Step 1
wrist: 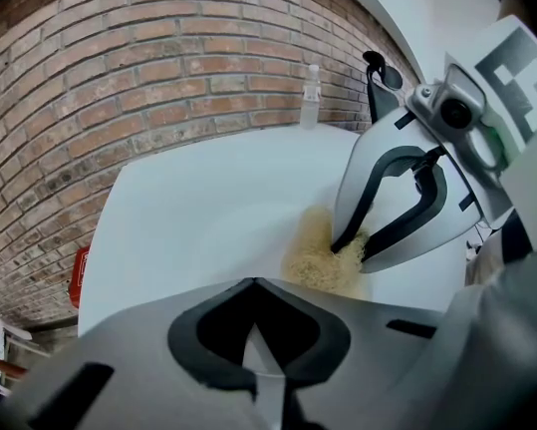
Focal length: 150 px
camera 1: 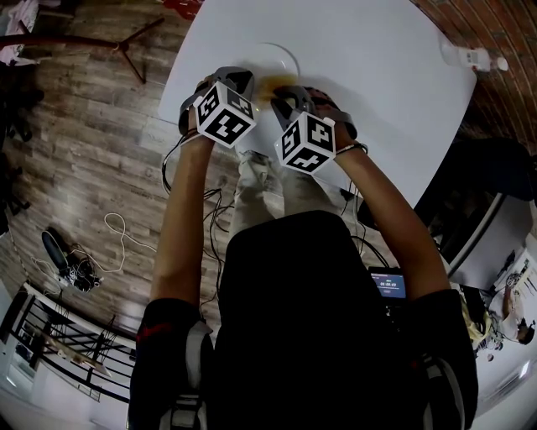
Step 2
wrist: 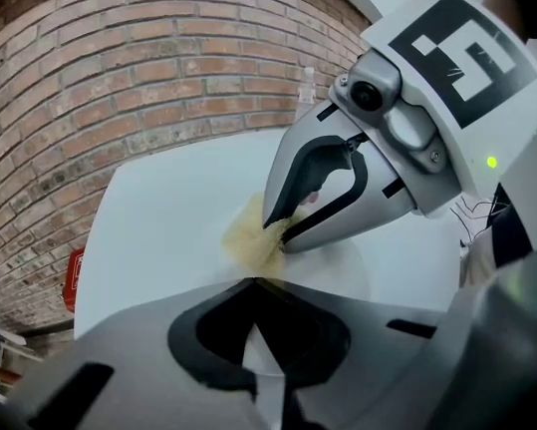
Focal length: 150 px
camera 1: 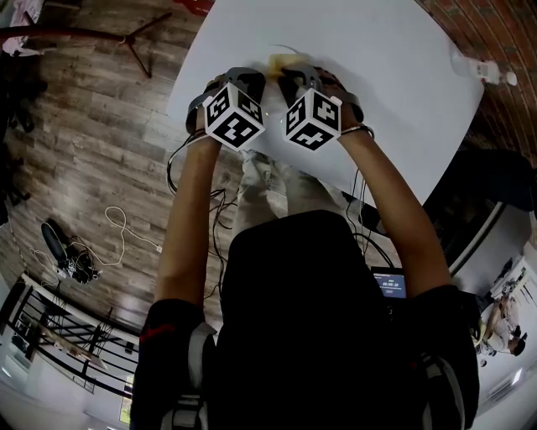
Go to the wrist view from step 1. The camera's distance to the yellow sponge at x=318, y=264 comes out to 109 millimetres.
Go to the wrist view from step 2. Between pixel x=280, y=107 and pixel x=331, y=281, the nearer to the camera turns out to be pixel x=331, y=281.
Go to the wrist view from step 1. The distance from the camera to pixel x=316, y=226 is 133 millimetres.
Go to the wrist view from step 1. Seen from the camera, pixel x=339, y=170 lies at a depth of 269 millimetres.
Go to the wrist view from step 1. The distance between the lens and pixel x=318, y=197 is 205 millimetres.
